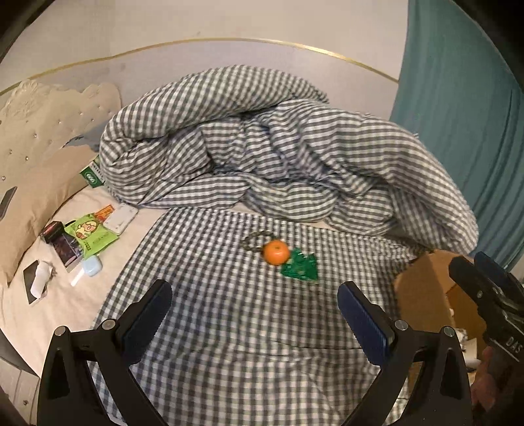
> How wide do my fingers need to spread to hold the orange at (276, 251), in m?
Maybe 0.059 meters.
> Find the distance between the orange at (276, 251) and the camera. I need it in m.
I'd estimate 0.425 meters.
